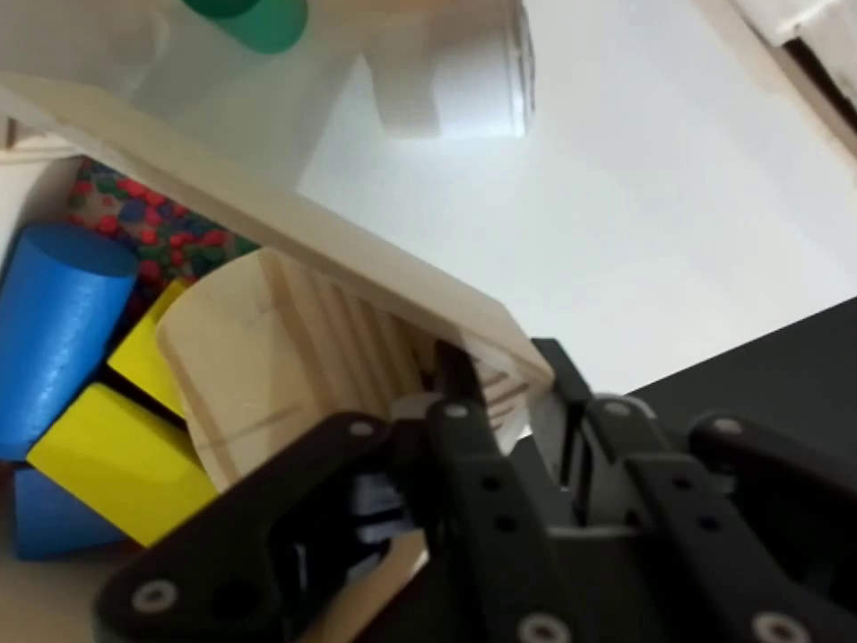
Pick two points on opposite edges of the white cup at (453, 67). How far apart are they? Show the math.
Real span: about 4.7 cm
Opposite edges: (371, 70), (533, 66)
Apparent span = sqrt((533 - 371)^2 + (70 - 66)^2) = 162 px
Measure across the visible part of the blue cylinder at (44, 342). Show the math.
Real span: about 6.8 cm
Opposite edges: (1, 458), (87, 230)
Apparent span = sqrt((87 - 1)^2 + (458 - 230)^2) = 244 px
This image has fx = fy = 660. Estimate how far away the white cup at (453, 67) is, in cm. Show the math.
Depth = focal length * real span / apparent span = 660 * 4.7 / 162 = 19.1 cm
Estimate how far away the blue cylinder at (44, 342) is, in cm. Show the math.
Depth = focal length * real span / apparent span = 660 * 6.8 / 244 = 18.4 cm
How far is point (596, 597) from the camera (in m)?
0.084
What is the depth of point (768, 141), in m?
0.236
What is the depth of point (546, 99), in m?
0.233
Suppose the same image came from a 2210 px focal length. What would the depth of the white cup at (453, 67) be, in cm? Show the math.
Depth = focal length * real span / apparent span = 2210 * 4.7 / 162 = 64.1 cm
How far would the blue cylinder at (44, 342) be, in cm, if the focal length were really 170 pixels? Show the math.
Depth = focal length * real span / apparent span = 170 * 6.8 / 244 = 4.7 cm
